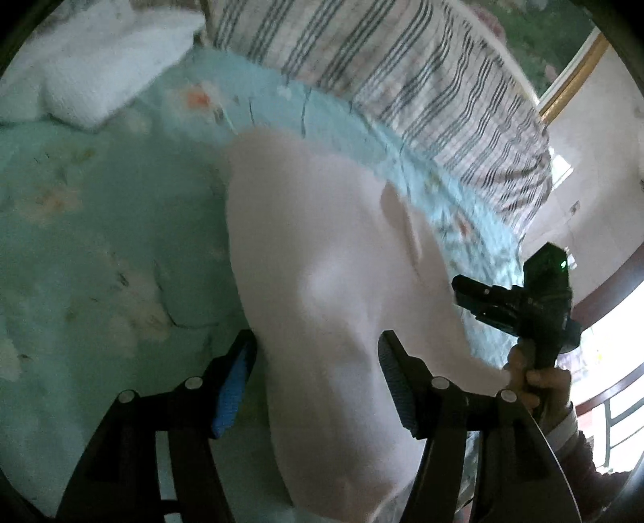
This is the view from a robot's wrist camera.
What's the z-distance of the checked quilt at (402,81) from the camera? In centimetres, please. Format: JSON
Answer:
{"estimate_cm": 39.4}
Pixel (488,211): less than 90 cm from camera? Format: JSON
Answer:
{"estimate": true}
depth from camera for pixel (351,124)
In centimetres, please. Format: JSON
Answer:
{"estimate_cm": 43.2}
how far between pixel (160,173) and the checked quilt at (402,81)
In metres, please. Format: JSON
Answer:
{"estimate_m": 0.500}
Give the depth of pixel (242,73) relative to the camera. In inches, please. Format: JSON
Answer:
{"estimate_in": 12.9}
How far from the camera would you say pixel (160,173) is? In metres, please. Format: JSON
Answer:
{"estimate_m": 0.189}
